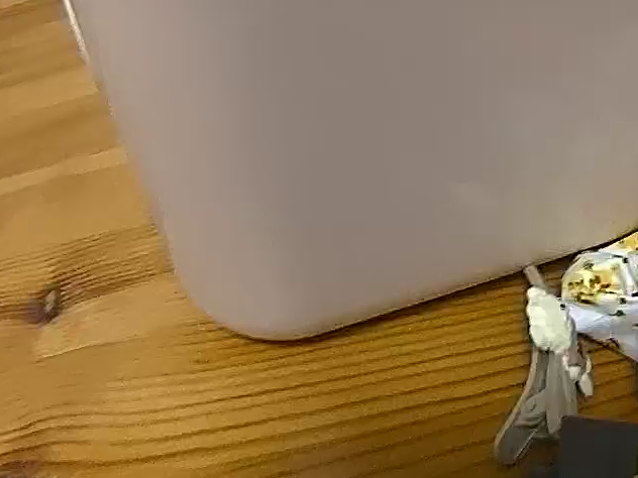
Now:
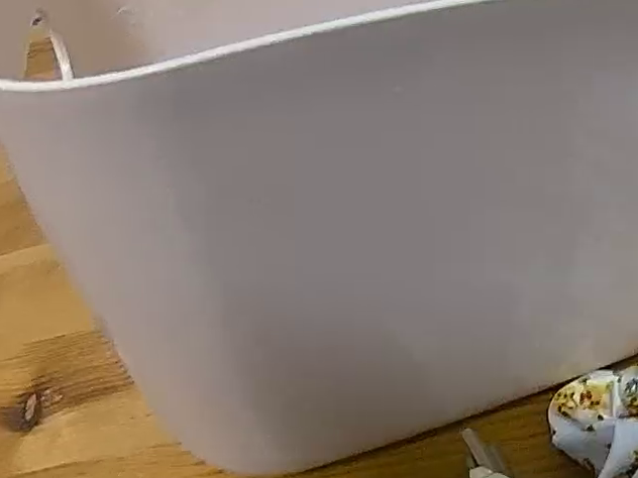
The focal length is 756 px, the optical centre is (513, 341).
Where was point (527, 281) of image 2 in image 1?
[532, 142]
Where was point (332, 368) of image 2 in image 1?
[358, 217]
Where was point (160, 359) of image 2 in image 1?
[201, 205]
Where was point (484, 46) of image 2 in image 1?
out of view
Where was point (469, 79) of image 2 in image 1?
out of view
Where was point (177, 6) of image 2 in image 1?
out of view
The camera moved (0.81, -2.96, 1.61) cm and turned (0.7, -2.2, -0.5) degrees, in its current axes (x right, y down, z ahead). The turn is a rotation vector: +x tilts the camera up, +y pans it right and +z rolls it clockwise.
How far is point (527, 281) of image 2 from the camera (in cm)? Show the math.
Match in image 1: (532, 142)
Lens distortion: small
Without the rotation = (532, 142) rotated by (-0.7, 2.2, 0.5) degrees = (563, 152)
Disparity in y = 152 - 281 = -129 px
Pixels from centre = 152 - 341 = -189 px
Depth = (focal length * move down - pixels from centre * move ahead) / disparity = (756 * (-2.96) - (-189) * 1.61) / (-129) = (-2237.76 - (-304.29)) / (-129) = -1933.47 / (-129) = 15.0 cm
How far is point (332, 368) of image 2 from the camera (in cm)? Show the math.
Match in image 1: (358, 217)
Lens distortion: small
Without the rotation = (358, 217) rotated by (-0.7, 2.2, 0.5) degrees = (389, 226)
Disparity in y = 226 - 368 = -142 px
Pixels from centre = 226 - 341 = -115 px
Depth = (focal length * move down - pixels from centre * move ahead) / disparity = (756 * (-2.96) - (-115) * 1.61) / (-142) = (-2237.76 - (-185.15)) / (-142) = -2052.61 / (-142) = 14.5 cm
